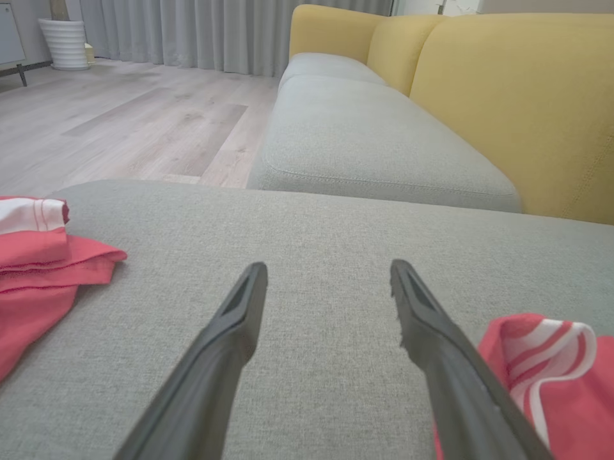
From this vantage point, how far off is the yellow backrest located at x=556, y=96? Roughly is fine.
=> 0.60 meters
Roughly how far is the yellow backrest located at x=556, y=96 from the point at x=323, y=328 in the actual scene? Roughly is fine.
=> 0.72 meters
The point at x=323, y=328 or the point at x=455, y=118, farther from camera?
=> the point at x=455, y=118
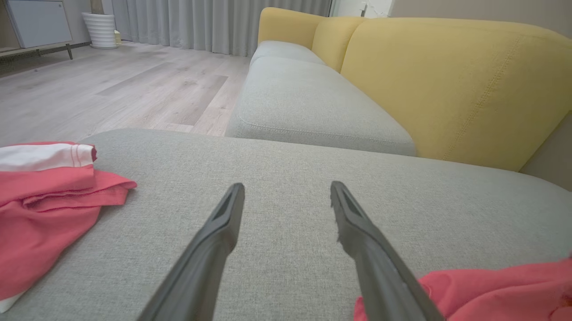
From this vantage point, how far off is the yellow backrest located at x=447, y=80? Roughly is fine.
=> 0.61 meters
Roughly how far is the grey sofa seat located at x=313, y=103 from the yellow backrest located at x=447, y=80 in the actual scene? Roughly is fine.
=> 0.39 meters
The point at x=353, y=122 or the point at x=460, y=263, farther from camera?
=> the point at x=353, y=122
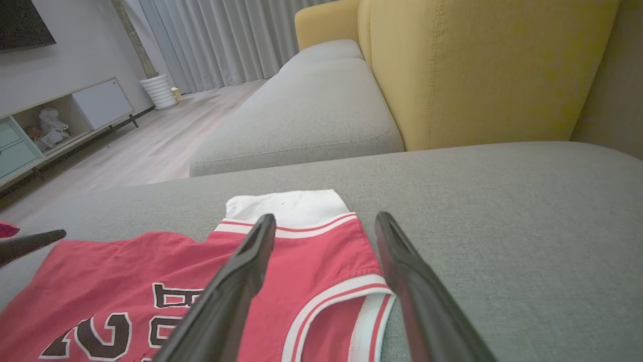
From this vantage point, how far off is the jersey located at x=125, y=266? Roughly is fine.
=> 0.25 meters
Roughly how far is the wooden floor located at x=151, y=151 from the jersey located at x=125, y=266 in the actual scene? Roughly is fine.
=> 1.94 meters
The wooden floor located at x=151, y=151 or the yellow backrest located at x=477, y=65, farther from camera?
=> the wooden floor
